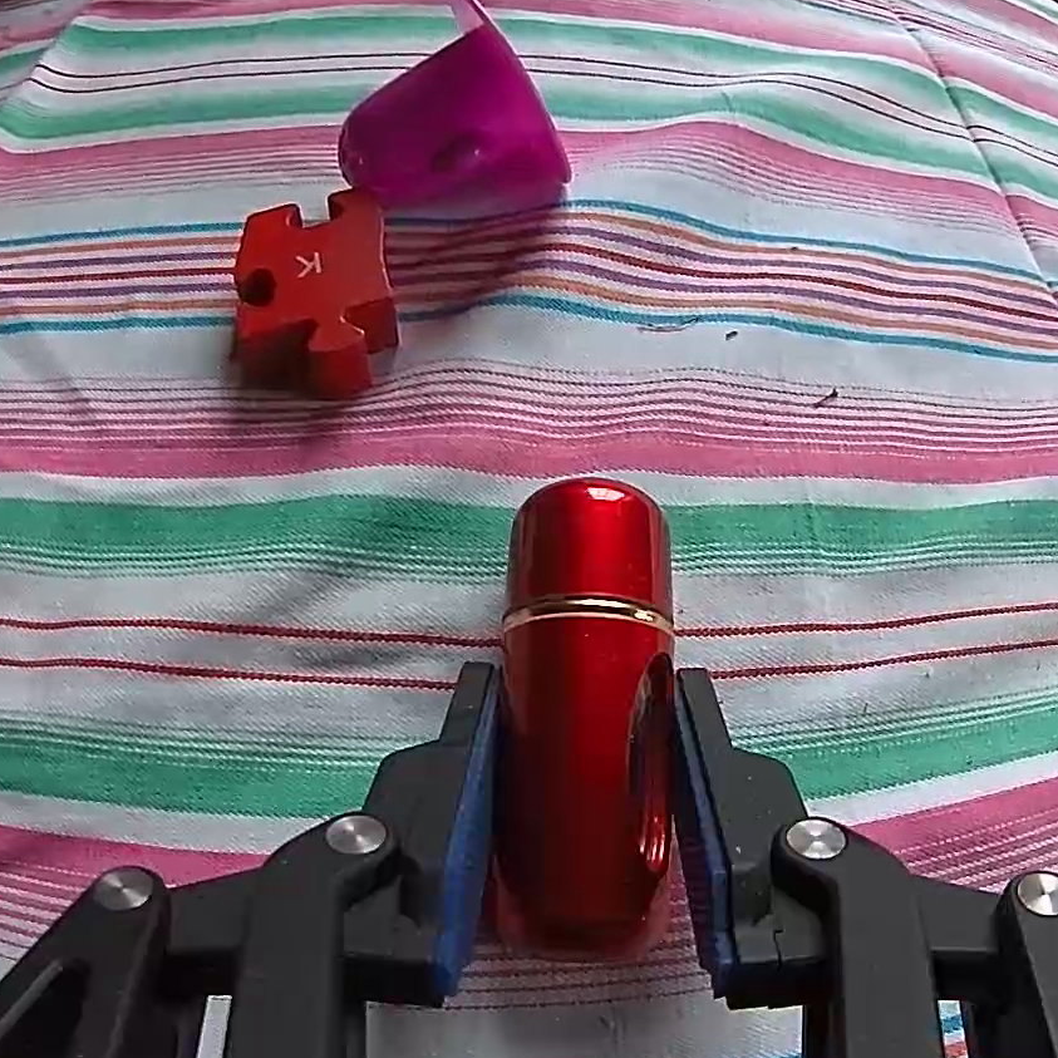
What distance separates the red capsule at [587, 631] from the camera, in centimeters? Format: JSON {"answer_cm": 10.7}
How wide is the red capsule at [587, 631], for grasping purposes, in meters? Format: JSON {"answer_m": 0.024}
